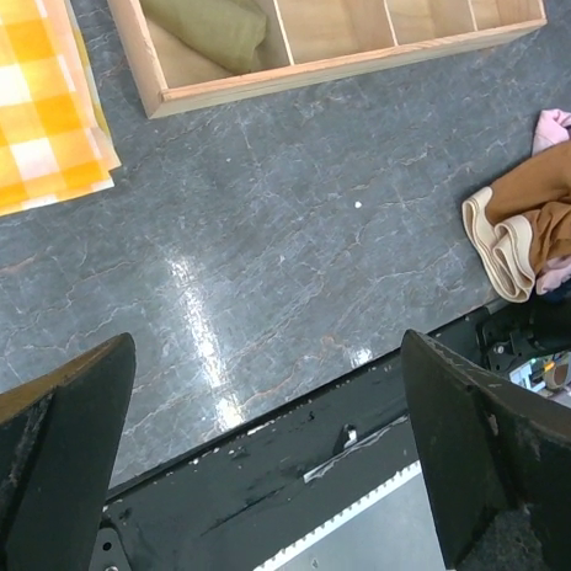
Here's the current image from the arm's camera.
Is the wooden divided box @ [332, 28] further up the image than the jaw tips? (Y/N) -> Y
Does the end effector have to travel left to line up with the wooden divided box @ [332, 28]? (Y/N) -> N
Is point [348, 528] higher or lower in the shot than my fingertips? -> lower
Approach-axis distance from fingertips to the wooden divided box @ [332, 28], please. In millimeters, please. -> 384 mm
